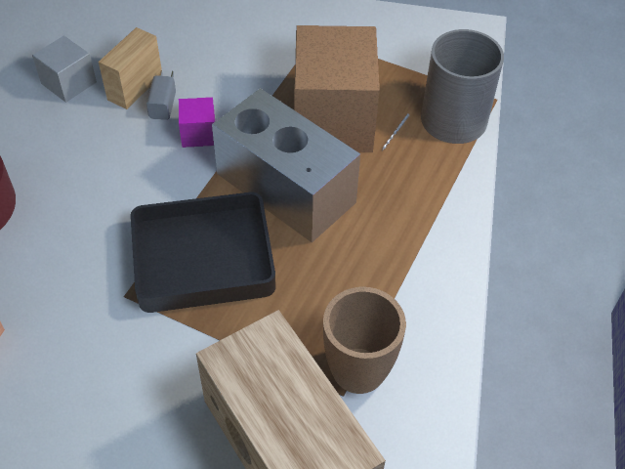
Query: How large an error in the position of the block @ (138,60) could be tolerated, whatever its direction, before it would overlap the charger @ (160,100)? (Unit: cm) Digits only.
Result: 0.6
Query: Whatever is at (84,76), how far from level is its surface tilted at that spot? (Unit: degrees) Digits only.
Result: 90
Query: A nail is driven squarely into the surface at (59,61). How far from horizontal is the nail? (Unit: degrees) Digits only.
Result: 90
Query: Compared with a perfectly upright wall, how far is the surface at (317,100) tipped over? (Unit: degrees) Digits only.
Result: 0
